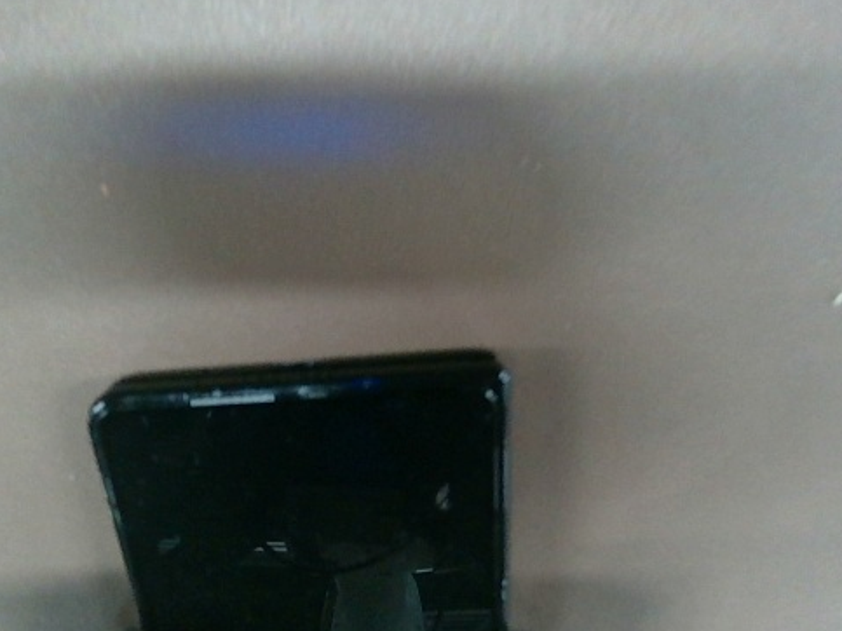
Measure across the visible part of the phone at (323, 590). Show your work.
Real size: about 6.9 cm
Opposite edges: (135, 590), (504, 590)
Size in the image = 504 - 135 = 369 px
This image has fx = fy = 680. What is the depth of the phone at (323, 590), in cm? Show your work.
Distance = focal length * real size / size in the image = 680 * 6.9 / 369 = 12.7 cm
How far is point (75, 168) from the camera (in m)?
0.104
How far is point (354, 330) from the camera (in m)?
0.116
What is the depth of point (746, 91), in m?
0.101
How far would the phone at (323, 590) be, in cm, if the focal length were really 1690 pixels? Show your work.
Distance = focal length * real size / size in the image = 1690 * 6.9 / 369 = 31.6 cm
